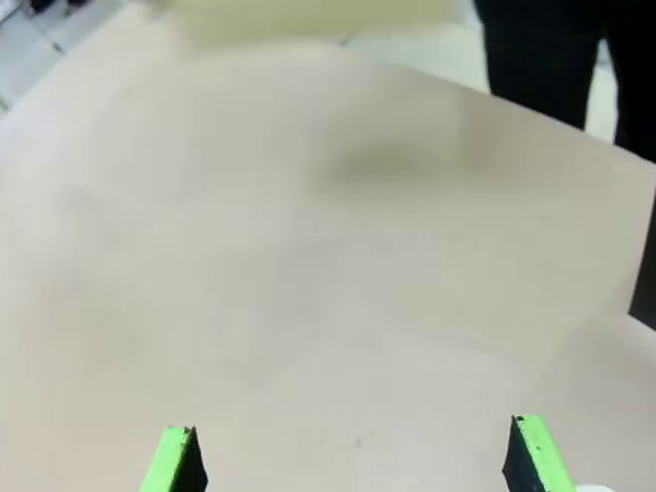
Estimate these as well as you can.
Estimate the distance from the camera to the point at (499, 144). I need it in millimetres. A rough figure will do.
446
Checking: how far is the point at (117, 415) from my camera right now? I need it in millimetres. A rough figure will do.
419
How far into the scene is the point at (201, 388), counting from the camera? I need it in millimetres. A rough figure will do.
406
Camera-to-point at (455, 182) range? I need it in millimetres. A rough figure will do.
438
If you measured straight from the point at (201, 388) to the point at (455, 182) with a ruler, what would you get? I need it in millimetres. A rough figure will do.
259
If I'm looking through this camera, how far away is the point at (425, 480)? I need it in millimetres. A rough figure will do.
313
